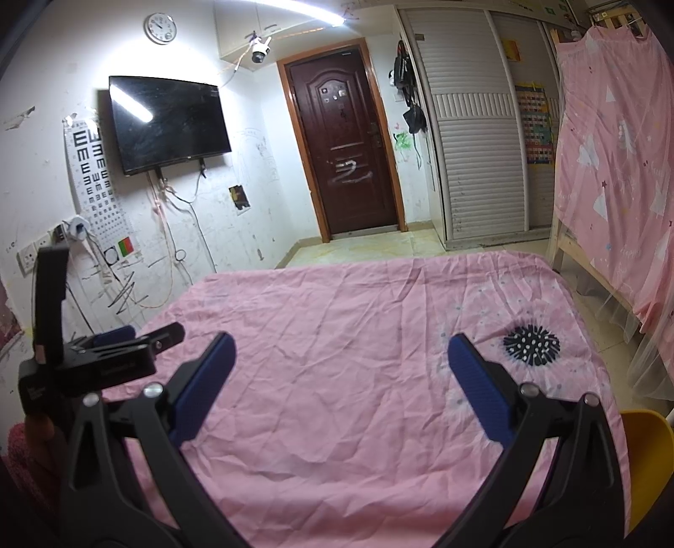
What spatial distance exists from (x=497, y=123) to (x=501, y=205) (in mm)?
656

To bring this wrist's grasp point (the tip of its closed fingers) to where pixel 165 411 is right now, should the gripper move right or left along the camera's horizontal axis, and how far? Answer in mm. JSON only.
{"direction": "left", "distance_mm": 56}

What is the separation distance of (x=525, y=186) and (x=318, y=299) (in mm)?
2102

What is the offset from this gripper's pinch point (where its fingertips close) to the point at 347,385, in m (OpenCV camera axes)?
(0.003, 0.057, 0.057)

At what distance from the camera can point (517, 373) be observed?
0.146m

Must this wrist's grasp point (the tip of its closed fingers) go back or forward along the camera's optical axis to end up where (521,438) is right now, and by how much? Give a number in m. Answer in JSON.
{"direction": "back", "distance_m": 0.084}

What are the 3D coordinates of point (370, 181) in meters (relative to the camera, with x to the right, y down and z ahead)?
(0.296, -0.863, 2.535)

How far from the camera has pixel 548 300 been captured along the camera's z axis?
7.78 inches

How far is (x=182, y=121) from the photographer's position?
1.137 m

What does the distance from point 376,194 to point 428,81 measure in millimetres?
1313

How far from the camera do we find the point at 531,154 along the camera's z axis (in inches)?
60.24

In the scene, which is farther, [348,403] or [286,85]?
[286,85]

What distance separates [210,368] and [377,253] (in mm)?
2210

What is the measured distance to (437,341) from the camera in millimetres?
204

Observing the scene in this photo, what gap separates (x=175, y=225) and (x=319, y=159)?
1.712m

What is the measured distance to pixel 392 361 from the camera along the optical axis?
19.9 centimetres

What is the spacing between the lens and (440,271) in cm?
29.2

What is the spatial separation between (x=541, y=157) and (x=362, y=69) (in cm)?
187.5

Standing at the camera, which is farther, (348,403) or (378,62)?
(378,62)

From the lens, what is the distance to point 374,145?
7.845 ft

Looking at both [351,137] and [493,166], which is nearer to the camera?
[493,166]

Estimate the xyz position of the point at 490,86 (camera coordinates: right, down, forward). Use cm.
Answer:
(110.5, -133.9, 134.6)

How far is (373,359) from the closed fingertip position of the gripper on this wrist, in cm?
9.2

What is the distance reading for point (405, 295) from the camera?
0.275 m

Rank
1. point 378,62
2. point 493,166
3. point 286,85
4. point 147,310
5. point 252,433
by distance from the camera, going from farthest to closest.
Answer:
point 286,85
point 378,62
point 493,166
point 147,310
point 252,433

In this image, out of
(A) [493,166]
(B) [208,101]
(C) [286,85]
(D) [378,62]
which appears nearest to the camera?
(B) [208,101]

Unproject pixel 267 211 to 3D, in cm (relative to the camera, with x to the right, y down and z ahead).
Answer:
(-67.8, -49.9, 227.5)
